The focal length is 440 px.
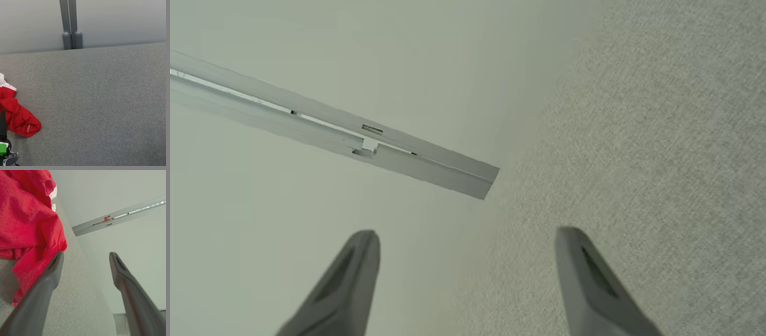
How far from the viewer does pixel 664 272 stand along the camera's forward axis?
7.83 inches

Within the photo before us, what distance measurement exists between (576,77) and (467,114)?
401 mm

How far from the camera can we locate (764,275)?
0.159 meters

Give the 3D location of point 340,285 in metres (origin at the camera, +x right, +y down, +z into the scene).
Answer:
(-0.026, 0.024, 0.087)

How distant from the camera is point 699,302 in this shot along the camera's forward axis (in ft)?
0.585

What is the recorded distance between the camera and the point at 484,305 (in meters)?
0.358

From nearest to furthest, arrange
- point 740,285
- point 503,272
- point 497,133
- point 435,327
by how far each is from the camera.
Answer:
point 740,285
point 503,272
point 435,327
point 497,133

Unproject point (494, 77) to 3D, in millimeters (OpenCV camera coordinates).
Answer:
(39, -142, 726)

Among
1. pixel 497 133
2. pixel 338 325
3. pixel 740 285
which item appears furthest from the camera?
pixel 497 133

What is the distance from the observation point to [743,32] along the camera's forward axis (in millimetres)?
207

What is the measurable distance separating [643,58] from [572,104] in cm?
7.7

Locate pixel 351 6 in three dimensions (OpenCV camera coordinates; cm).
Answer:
(-17.1, -23.2, 65.1)

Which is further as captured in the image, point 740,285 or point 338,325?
point 740,285

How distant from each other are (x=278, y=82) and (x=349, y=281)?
0.677m

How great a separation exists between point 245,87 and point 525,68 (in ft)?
1.449

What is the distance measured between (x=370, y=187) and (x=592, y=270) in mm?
726

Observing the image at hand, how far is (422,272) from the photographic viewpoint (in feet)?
2.935

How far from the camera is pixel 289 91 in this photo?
2.276 ft

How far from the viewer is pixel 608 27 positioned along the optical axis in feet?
1.103

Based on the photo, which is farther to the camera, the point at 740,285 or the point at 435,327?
the point at 435,327

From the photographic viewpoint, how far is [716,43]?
22.1 cm

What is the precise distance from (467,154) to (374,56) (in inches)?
8.89

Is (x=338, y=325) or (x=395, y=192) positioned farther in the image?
(x=395, y=192)
